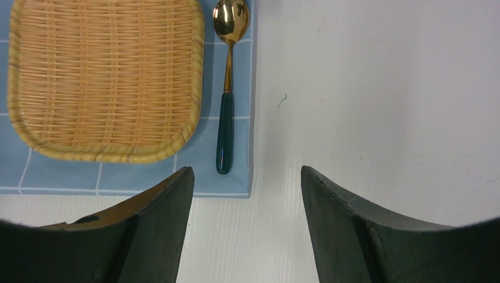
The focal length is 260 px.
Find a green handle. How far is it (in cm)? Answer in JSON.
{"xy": [226, 126], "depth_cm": 26.6}
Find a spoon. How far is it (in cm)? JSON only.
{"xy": [230, 15], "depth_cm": 25.4}
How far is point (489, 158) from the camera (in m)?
0.269
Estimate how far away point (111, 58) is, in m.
0.274
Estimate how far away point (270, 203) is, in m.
0.276
